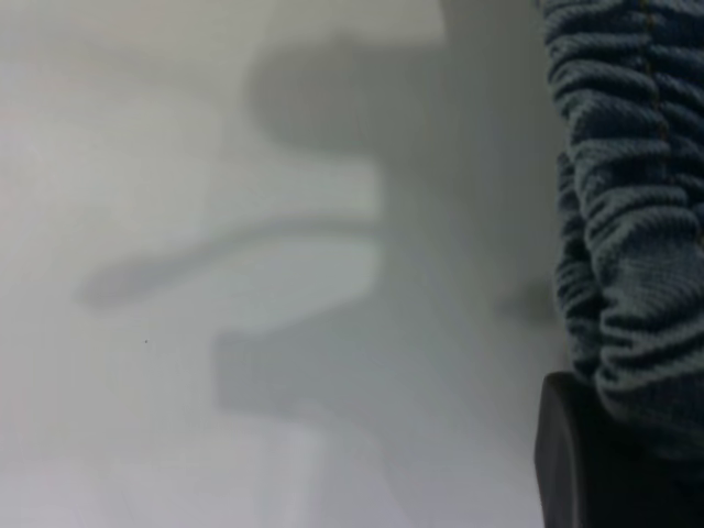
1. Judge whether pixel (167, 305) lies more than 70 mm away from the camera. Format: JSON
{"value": true}
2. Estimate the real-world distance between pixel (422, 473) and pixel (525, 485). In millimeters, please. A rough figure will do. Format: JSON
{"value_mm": 27}
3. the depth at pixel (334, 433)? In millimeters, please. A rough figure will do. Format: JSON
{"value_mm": 169}
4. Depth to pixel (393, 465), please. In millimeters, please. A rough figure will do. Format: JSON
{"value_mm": 172}
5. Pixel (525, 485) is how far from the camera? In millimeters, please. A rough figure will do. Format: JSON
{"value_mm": 174}
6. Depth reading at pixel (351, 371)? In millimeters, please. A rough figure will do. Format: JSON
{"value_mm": 171}
